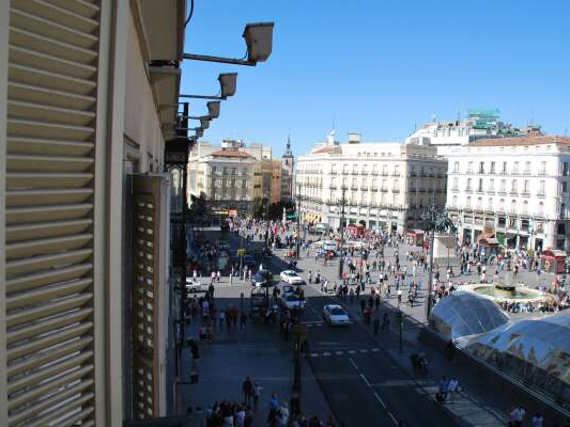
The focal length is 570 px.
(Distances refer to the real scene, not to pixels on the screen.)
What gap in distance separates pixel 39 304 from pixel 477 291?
2996cm

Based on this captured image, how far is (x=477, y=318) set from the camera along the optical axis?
20850 millimetres

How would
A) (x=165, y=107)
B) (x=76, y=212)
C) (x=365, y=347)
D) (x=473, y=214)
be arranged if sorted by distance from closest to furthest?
1. (x=76, y=212)
2. (x=165, y=107)
3. (x=365, y=347)
4. (x=473, y=214)

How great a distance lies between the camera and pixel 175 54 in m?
5.56

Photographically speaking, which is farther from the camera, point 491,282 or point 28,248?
point 491,282

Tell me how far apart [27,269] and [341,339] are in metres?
21.4

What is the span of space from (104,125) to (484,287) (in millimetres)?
30832

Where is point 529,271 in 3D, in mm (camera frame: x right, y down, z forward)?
(18502, 4406, 42791)

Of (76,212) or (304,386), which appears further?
(304,386)

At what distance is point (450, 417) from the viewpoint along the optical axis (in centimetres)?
1522

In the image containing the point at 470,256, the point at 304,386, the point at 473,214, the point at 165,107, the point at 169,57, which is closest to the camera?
the point at 169,57

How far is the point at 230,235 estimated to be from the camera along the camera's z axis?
202 ft

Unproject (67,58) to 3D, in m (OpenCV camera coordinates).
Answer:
(-0.75, -0.54, 2.01)

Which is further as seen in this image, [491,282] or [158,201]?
[491,282]

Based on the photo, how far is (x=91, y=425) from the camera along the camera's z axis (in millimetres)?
2289

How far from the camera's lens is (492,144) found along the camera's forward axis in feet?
197

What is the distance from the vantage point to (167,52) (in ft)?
18.4

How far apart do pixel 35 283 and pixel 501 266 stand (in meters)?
43.9

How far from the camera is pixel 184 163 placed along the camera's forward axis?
61.7ft

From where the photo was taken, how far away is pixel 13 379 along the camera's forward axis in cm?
184

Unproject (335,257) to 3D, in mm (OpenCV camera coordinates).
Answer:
(4126, 3638, 46974)

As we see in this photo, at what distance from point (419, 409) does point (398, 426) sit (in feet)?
5.63

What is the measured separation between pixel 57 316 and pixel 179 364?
1565 cm
